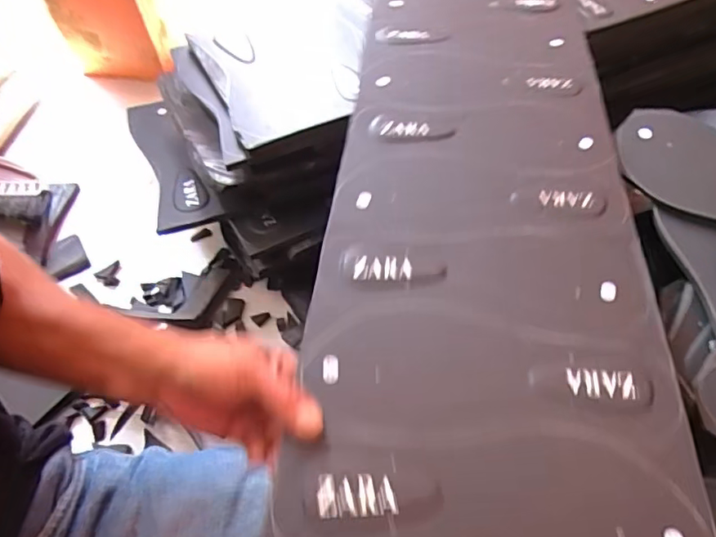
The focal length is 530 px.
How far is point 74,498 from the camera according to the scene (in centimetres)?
42.0

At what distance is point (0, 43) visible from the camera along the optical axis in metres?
1.028

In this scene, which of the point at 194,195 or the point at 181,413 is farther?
the point at 194,195

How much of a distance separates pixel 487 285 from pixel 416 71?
29.4 cm

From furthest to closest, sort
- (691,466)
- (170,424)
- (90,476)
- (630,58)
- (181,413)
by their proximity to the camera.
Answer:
1. (630,58)
2. (170,424)
3. (90,476)
4. (181,413)
5. (691,466)

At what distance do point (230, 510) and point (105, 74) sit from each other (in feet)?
3.012

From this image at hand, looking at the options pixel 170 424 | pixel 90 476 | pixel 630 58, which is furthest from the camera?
pixel 630 58

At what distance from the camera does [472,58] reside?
1.917ft

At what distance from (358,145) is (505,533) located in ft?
1.173

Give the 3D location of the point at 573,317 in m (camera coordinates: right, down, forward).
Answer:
(0.162, 0.036, 0.382)

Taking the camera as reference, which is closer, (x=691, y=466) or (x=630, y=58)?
(x=691, y=466)

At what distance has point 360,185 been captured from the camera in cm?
47.0

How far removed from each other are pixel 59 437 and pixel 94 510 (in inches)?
3.13

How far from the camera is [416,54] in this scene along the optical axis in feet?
1.979

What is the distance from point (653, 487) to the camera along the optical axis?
0.994 feet

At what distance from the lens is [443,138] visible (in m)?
0.508

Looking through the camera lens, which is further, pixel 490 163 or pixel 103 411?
pixel 103 411

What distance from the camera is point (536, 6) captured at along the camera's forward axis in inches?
25.06

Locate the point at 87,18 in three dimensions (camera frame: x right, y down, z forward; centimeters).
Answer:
(-46.9, -43.8, 96.7)

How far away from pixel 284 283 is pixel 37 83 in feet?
2.443

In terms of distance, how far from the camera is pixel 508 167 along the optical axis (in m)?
0.480

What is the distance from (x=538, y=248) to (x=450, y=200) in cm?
8.7

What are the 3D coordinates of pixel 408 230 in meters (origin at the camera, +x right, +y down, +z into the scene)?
(0.044, -0.032, 0.440)
